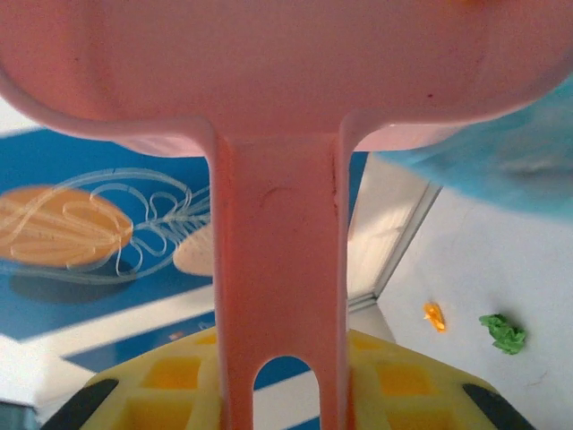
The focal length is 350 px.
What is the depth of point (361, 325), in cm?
102.2
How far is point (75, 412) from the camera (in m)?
0.053
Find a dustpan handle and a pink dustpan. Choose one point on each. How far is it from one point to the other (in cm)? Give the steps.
Dustpan handle: pixel (279, 190), depth ≈ 7.0 cm
Pink dustpan: pixel (273, 87), depth ≈ 10.7 cm
Gap across the image ≈ 3.4 cm
Depth gap = 10.7 − 7.0 = 3.7 cm
Straight-line distance = √(gap across the image² + depth gap²) = √(3.4² + 3.7²) = 5.0 cm
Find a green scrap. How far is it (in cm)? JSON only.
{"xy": [510, 338], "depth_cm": 47.5}
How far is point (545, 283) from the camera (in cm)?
42.0
